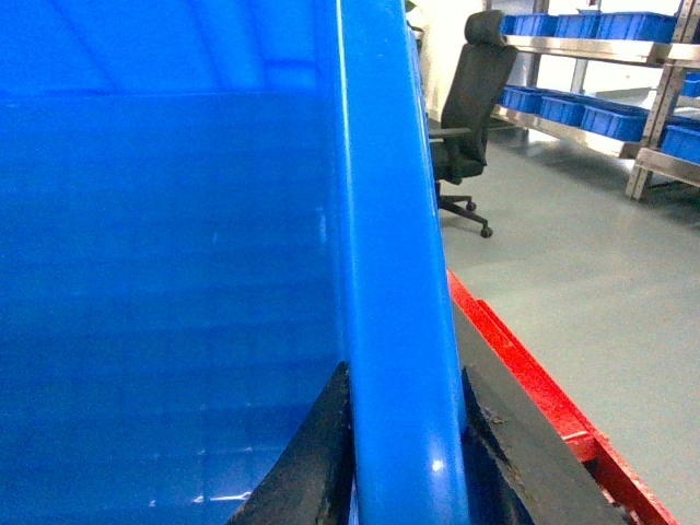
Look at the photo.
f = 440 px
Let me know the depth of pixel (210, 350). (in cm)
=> about 22.4 cm
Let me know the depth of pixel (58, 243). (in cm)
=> about 24.4 cm
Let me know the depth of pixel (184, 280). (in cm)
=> about 24.2 cm
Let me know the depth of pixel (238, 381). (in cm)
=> about 21.8 cm
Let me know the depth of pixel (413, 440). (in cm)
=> about 6.9 cm
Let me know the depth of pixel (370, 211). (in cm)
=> about 7.8 cm
